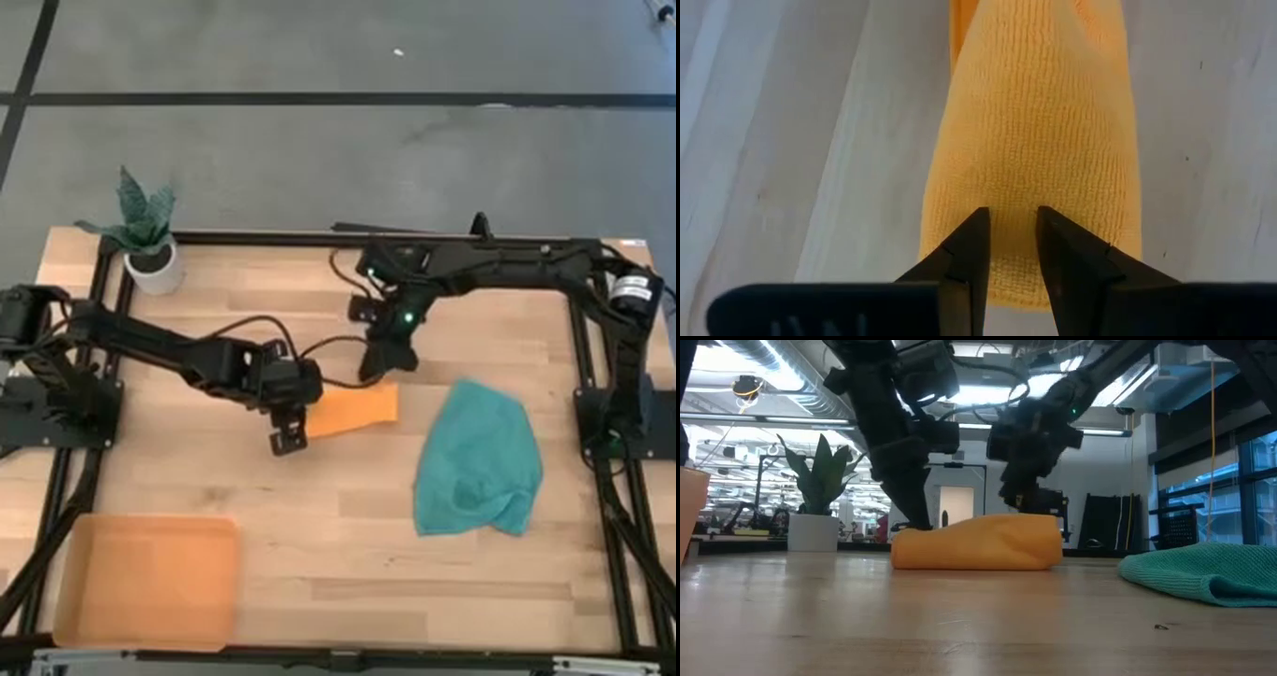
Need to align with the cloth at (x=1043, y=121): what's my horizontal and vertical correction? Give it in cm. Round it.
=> 2 centimetres right / 3 centimetres up
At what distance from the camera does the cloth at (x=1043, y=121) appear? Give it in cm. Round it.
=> roughly 13 centimetres
